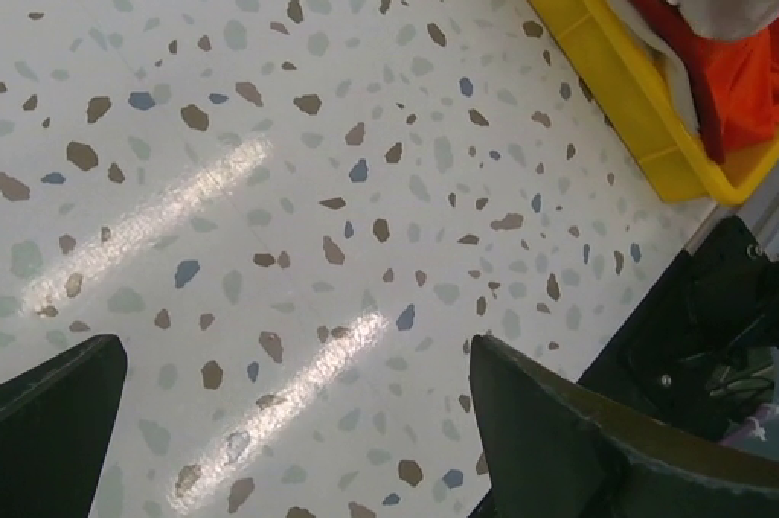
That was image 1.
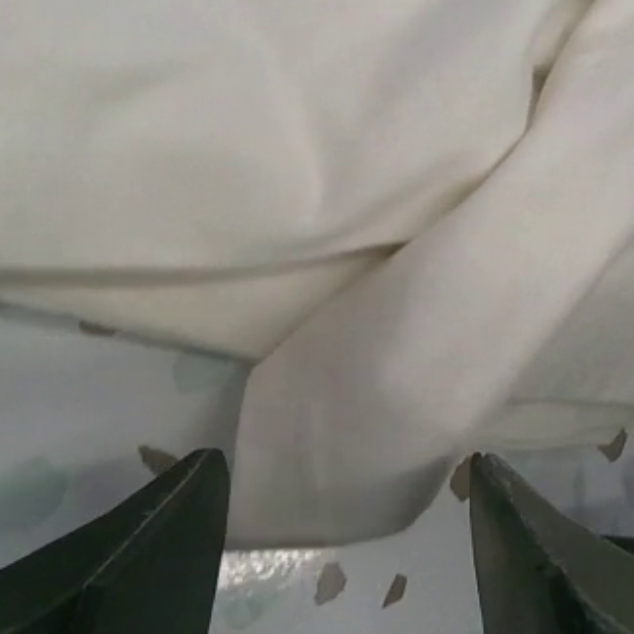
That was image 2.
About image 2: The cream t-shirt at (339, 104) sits 7.5 centimeters from the gripper's fingertips.
